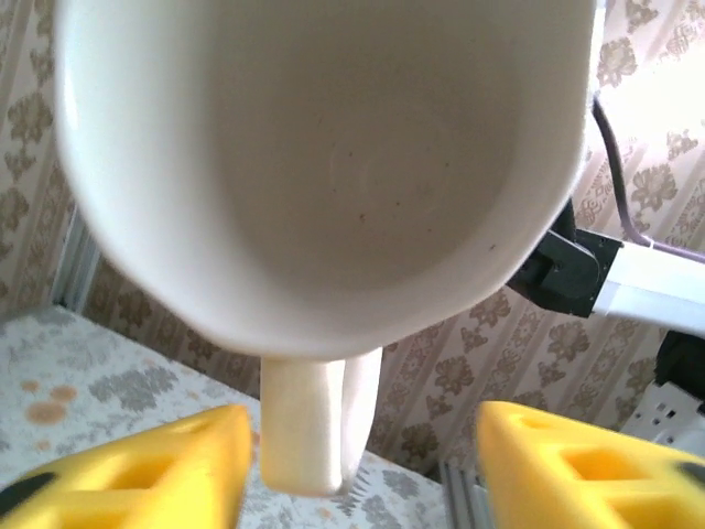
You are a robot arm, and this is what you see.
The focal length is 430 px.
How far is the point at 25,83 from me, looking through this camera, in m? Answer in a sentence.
The distance between the lens and the point at 25,83 is 0.543 m.
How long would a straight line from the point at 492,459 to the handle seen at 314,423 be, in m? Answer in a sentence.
Taking depth into account, the point at 492,459 and the handle seen at 314,423 are 0.033 m apart.
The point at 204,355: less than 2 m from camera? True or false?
True.
